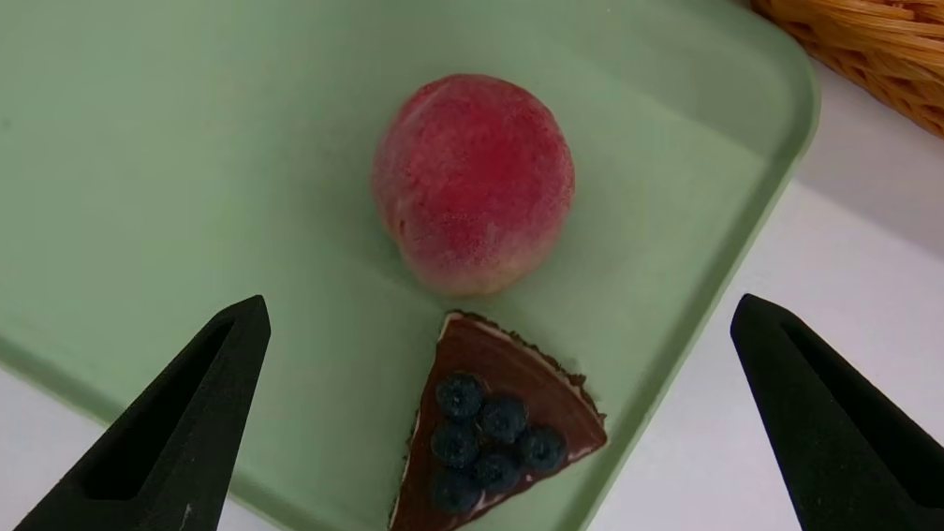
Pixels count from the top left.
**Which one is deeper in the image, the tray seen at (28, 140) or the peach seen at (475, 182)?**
My answer is the tray.

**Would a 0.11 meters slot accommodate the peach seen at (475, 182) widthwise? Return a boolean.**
True

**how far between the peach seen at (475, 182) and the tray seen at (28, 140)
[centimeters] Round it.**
My estimate is 20 centimeters.

